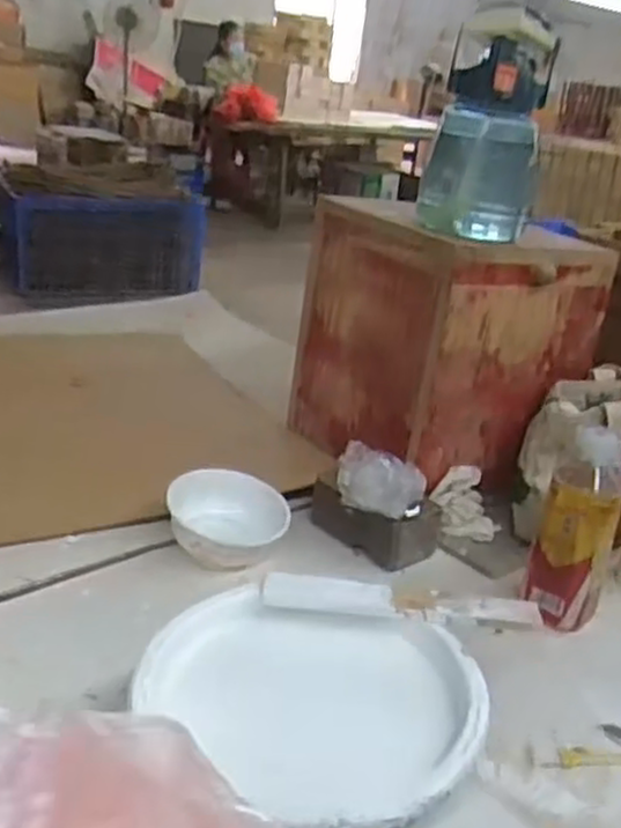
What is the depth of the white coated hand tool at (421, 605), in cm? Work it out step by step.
Edges: (261, 589), (541, 616)
Actual size across the line of sight ≈ 20.5 cm
Apparent size = √((541 - 261)² + (616 - 589)²) = 281 px
Focal length ≈ 860 px
Depth = focal length · actual size / apparent size = 860 · 20.5 / 281 = 62.7 cm
